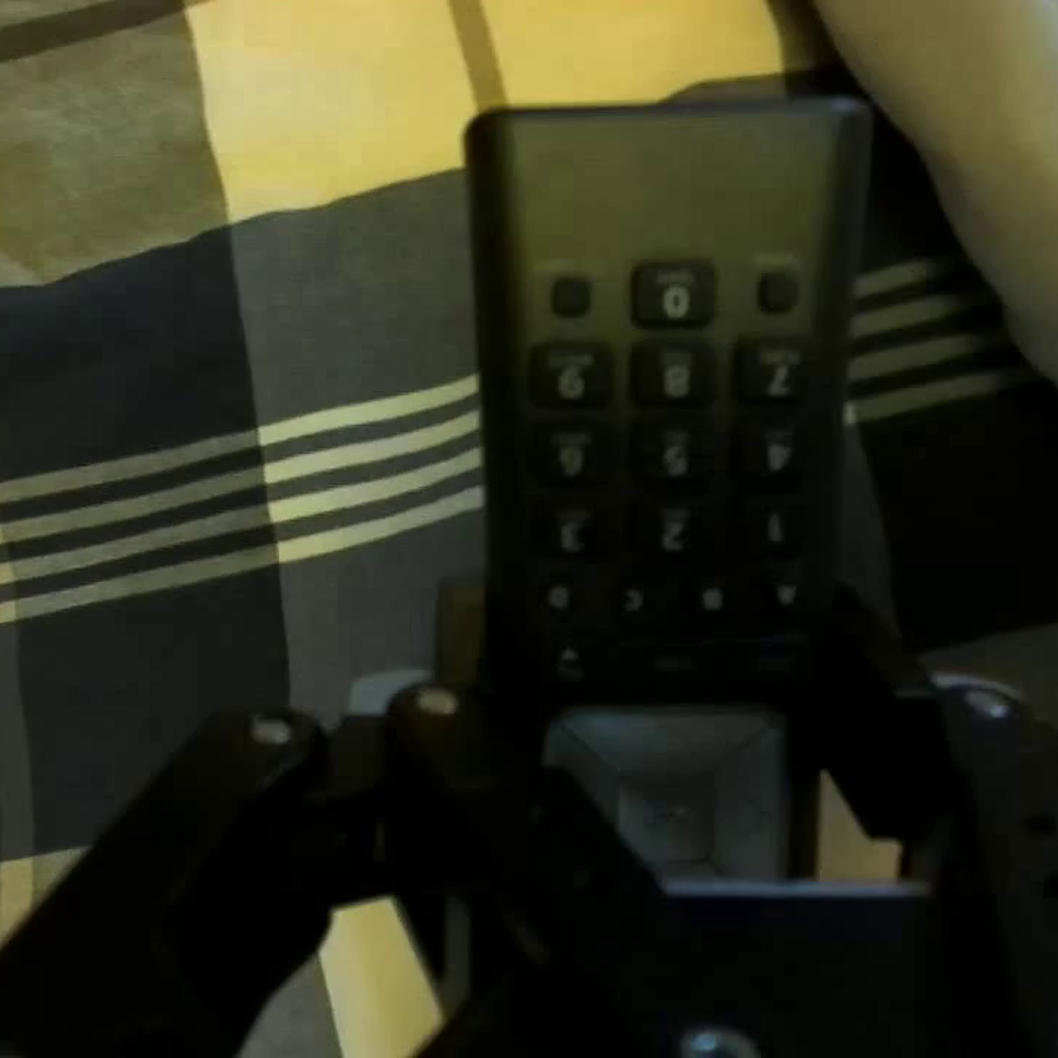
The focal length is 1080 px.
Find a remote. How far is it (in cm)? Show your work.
Location: (663, 215)
Opposite edges: (666, 106), (685, 699)
Apparent span = √((685 - 666)² + (699 - 106)²) = 593 px
Physical span ≈ 7.6 cm
Distance = focal length × physical span / apparent span = 1080 × 7.6 / 593 = 13.8 cm
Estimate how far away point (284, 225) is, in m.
0.30
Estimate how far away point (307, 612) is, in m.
0.28
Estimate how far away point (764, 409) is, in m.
0.14
